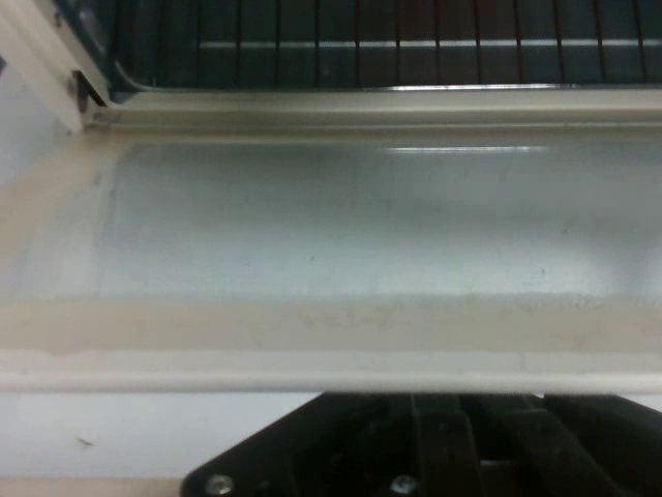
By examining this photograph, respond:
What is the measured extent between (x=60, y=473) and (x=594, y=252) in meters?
0.33

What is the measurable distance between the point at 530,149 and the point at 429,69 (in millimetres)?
82

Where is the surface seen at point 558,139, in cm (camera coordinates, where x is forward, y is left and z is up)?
(39.7, -14.2, 6.8)

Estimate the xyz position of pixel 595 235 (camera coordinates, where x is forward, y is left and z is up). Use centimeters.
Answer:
(38.1, -15.9, 0.7)

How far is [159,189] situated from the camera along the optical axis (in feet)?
1.29

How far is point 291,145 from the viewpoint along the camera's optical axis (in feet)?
1.31

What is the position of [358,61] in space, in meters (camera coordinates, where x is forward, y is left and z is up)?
(0.378, -0.016, 0.112)

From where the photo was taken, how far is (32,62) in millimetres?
292

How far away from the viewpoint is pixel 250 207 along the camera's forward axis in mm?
389

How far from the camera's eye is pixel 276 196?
15.37 inches

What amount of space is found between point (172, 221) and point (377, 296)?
13.5 centimetres

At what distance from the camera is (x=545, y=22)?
379 millimetres

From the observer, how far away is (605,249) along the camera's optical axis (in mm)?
379

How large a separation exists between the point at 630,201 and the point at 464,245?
10.5 cm

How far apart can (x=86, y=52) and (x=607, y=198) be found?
1.009ft

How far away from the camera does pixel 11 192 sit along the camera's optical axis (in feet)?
1.29

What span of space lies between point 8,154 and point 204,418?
20.9 cm

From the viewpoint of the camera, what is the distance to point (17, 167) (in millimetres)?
398
